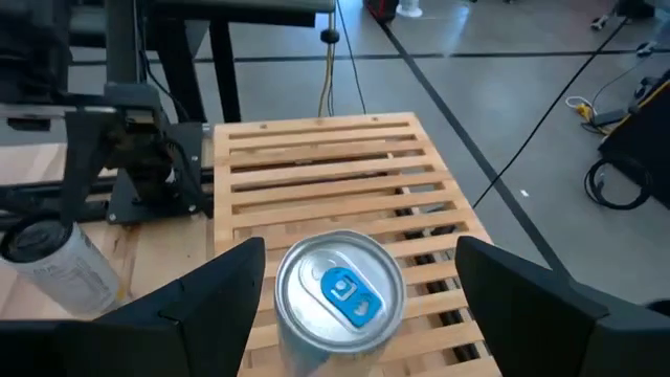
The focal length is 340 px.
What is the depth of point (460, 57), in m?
2.780
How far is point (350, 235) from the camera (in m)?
0.147
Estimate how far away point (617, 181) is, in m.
1.880
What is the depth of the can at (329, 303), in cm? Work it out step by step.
Real size ~ 4.9 cm
Endpoints: (275, 303), (404, 303)
Size in pixels = 404 - 275 = 129 px
Depth = focal length * real size / size in pixels = 340 * 4.9 / 129 = 12.9 cm
